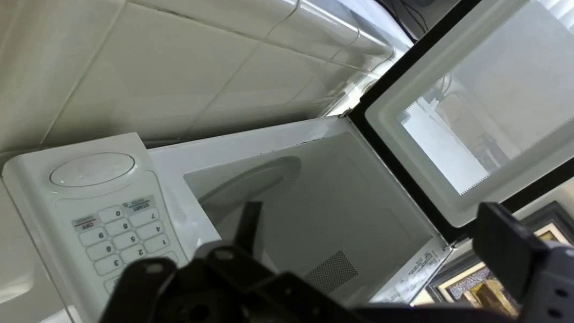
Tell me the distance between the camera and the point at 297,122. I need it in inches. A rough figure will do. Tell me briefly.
The camera is 25 inches from the point at 297,122.
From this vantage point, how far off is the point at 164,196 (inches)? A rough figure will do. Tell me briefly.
Roughly 13 inches.
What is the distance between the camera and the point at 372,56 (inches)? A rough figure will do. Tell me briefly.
Roughly 23 inches from the viewpoint.
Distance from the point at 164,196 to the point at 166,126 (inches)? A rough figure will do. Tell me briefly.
Close to 4 inches.
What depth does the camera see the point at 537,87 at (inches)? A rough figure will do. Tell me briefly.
About 23 inches from the camera.
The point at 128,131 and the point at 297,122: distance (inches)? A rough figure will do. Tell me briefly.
I'd say 12 inches.
